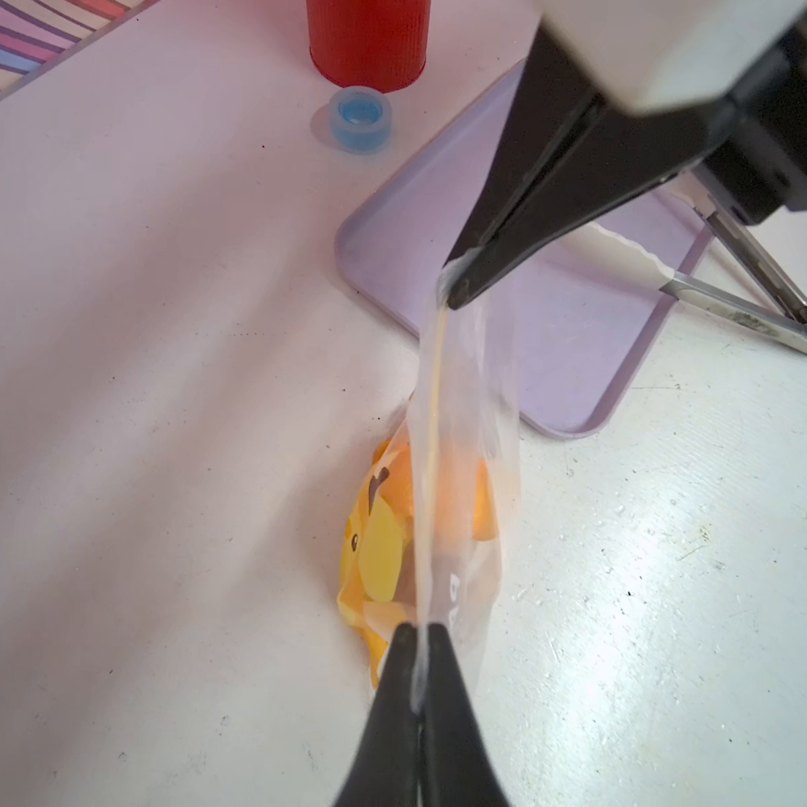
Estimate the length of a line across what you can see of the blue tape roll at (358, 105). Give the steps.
Real size: about 5.2 cm
Edge pixels: (360, 87), (360, 152)
Size in pixels = 152 - 87 = 65 px
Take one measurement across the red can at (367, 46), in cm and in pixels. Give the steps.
Real size: about 9.9 cm
Edge pixels: (310, 46), (426, 46)
Size in pixels = 426 - 310 = 116 px
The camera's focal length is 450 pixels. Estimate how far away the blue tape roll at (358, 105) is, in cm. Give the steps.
Depth = focal length * real size / size in pixels = 450 * 5.2 / 65 = 36.0 cm
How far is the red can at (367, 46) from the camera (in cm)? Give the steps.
Depth = focal length * real size / size in pixels = 450 * 9.9 / 116 = 38.4 cm
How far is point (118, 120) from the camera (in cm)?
35.8
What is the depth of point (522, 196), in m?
0.13
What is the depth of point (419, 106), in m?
0.40
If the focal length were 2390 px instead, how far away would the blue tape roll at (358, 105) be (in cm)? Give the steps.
Depth = focal length * real size / size in pixels = 2390 * 5.2 / 65 = 191.2 cm
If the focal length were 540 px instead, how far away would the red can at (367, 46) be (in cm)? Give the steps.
Depth = focal length * real size / size in pixels = 540 * 9.9 / 116 = 46.1 cm
